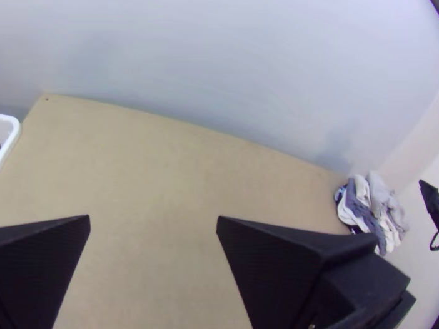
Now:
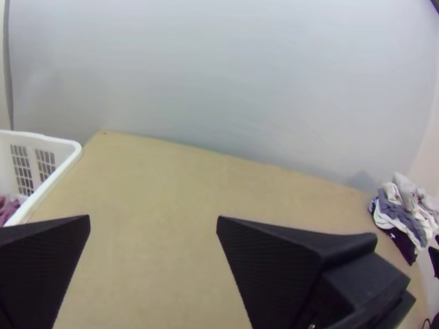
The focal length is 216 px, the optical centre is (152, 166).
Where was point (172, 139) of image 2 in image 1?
[122, 102]
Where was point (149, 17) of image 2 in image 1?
out of view
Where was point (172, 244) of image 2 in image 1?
[107, 247]
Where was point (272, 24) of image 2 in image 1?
out of view
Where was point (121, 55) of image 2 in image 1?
[58, 12]
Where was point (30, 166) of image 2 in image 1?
out of view
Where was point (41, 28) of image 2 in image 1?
out of view
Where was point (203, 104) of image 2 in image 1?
[158, 67]
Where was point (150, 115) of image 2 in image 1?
[96, 77]
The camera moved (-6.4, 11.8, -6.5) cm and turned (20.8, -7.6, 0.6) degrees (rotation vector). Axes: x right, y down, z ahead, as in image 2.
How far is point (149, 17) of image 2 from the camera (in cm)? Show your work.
Same point in image 1: out of view, so can't triangulate
Estimated depth ≈ 45.5 cm
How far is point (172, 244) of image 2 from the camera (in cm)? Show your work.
Same point in image 1: (107, 247)
Lens distortion: too large to triangulate
Estimated depth ≈ 33.5 cm
